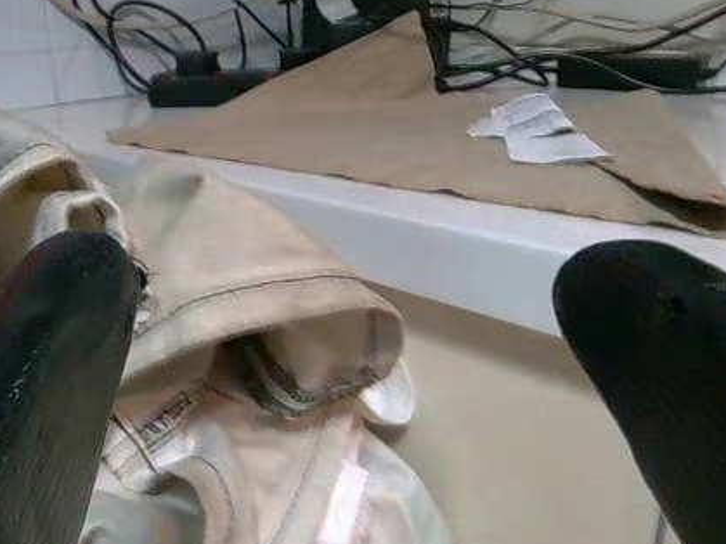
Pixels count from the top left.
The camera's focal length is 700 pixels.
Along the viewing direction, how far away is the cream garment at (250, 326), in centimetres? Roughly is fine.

Looks like 20 centimetres.

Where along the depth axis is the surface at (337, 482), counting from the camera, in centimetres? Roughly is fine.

The surface at (337, 482) sits about 26 centimetres away.

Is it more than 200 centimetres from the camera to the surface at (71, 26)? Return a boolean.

false

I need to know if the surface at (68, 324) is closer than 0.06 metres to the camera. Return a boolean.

false

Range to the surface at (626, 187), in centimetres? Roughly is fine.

Estimated at 36 centimetres.

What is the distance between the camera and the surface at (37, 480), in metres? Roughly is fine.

Approximately 0.07 metres.

